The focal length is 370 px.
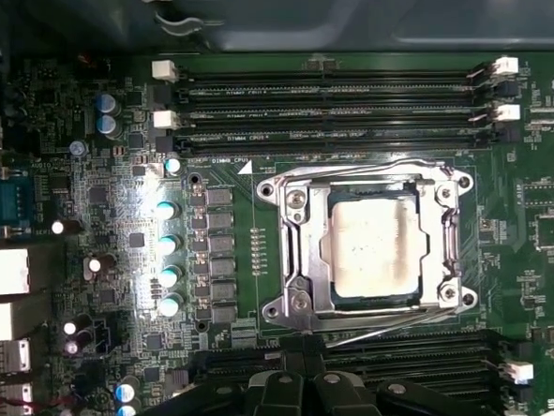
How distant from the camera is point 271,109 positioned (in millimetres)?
170

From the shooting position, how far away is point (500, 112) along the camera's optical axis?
16.3 cm

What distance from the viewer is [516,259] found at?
0.594 ft

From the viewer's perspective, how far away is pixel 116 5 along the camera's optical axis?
0.13 m

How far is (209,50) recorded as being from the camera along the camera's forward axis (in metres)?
0.17

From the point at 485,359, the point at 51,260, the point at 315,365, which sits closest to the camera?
the point at 315,365

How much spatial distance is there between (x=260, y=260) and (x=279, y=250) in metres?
0.01

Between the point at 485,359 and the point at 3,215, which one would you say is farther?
the point at 485,359

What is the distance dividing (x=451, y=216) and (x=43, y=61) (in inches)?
7.80

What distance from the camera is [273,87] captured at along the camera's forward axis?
0.17 metres

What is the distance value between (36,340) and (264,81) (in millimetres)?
148

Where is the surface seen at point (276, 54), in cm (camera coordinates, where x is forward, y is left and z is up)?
(17.0, 0.0, 7.0)

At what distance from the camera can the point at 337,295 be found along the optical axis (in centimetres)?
17.1

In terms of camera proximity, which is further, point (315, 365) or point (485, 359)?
point (485, 359)

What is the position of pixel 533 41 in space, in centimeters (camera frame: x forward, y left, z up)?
(17.4, -12.2, 7.9)

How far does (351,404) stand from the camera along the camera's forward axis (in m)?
0.10

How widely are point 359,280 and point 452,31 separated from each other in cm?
11.8

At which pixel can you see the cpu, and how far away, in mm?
[372,247], 167 mm

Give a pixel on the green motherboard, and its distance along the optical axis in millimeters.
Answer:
(231, 168), 170 millimeters
